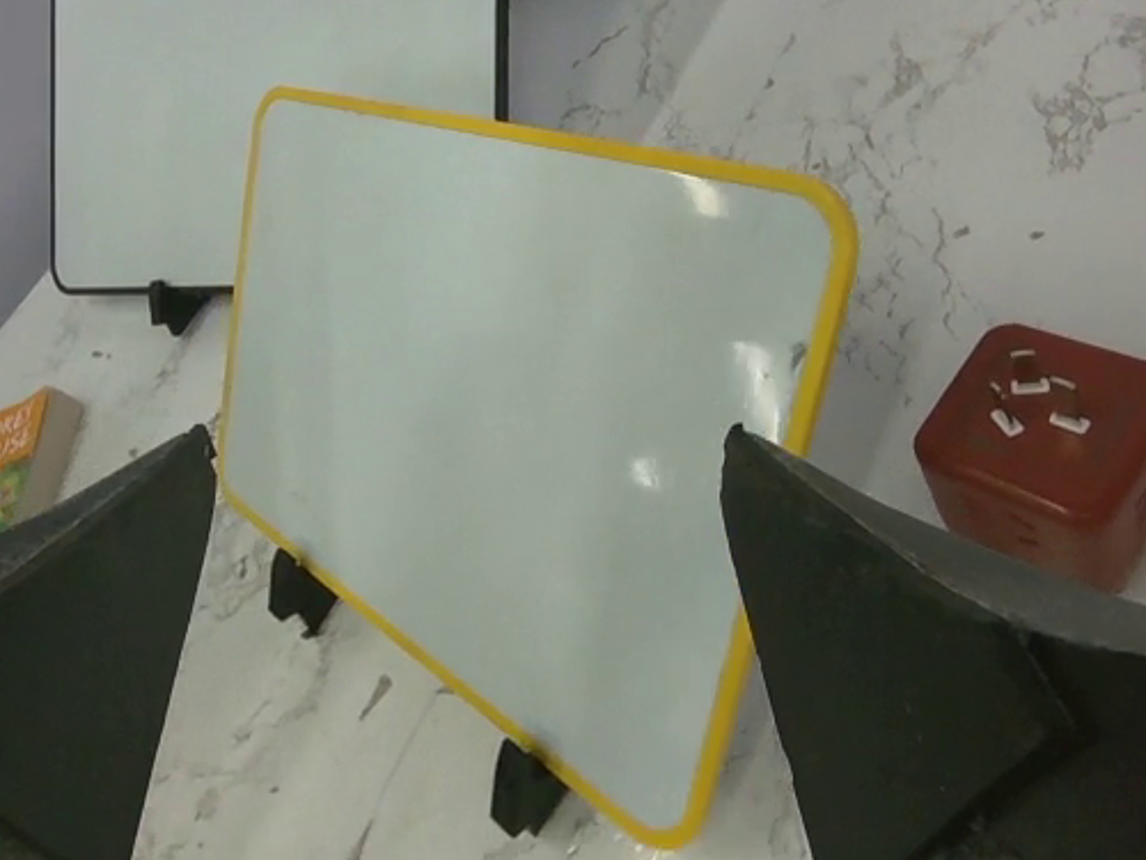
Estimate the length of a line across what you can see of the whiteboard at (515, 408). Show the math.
Actual span ≈ 20.6 cm
Endpoints: (463, 693), (566, 136)
Apparent span = √((566 - 463)² + (693 - 136)²) = 566 px
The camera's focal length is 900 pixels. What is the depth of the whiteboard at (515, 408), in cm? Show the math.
Distance from the camera = focal length × actual span / apparent span = 900 × 20.6 / 566 = 32.8 cm
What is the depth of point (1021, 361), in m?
0.27
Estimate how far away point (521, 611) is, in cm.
31.4
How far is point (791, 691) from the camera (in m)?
0.12
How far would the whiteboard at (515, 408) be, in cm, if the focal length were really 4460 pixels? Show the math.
Distance from the camera = focal length × actual span / apparent span = 4460 × 20.6 / 566 = 162.3 cm
